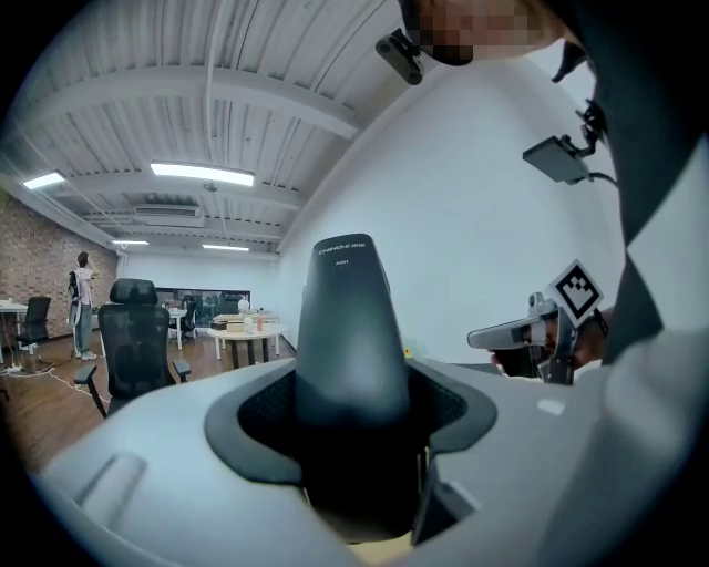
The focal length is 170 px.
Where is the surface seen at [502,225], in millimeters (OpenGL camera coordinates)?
(654, 252, -579)

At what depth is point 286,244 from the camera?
156.06 inches

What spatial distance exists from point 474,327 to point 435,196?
0.741m

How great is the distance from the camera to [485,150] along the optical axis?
1.922ft

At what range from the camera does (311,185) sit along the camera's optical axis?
2.348 m

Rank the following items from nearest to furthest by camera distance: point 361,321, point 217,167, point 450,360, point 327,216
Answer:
point 361,321
point 450,360
point 217,167
point 327,216

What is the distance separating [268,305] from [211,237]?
251.6cm

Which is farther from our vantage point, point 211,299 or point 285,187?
point 211,299

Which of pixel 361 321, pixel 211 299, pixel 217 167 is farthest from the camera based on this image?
pixel 211 299

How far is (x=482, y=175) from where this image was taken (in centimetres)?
62.7

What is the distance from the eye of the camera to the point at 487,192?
0.617m

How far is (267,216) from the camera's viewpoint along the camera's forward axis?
3434 mm

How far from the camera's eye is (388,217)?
118.1 centimetres

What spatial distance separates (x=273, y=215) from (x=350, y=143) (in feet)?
8.804

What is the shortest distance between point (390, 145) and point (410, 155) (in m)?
0.296

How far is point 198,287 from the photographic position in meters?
3.476

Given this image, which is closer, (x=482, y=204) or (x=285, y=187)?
(x=482, y=204)

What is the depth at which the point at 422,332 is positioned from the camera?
0.909 m

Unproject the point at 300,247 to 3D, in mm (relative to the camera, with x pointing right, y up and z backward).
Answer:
(-986, 628, -2928)

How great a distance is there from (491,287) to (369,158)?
1487mm

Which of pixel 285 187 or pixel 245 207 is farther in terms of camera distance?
pixel 245 207

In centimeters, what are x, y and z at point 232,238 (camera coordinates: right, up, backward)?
(-340.1, 120.1, -394.9)

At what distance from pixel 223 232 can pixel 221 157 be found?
7.046ft
